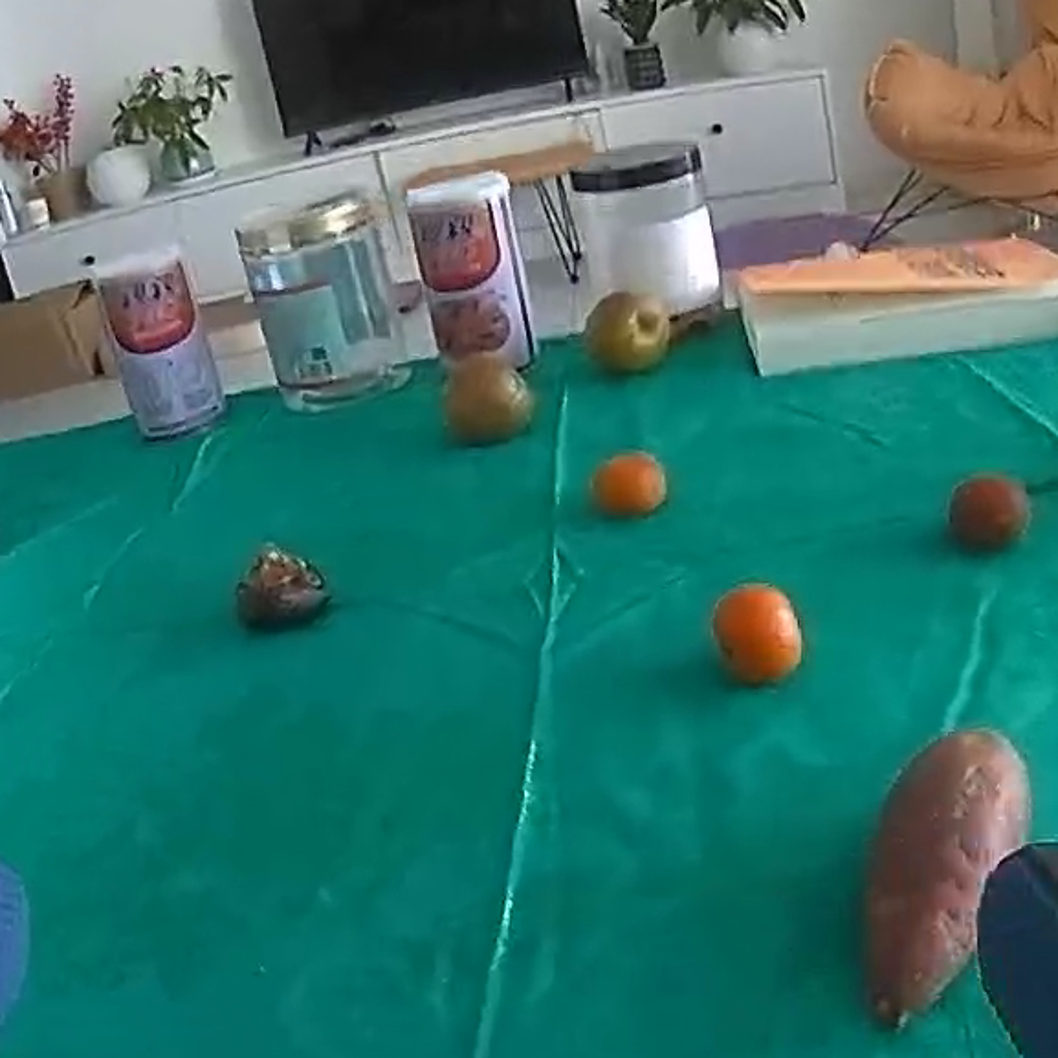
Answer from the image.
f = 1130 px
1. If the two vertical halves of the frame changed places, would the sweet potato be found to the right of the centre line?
no
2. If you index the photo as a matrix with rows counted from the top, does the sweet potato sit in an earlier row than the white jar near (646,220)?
no
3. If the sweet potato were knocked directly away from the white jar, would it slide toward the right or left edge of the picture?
right
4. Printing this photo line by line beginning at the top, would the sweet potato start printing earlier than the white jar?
no
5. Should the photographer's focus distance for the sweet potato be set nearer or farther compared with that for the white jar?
nearer
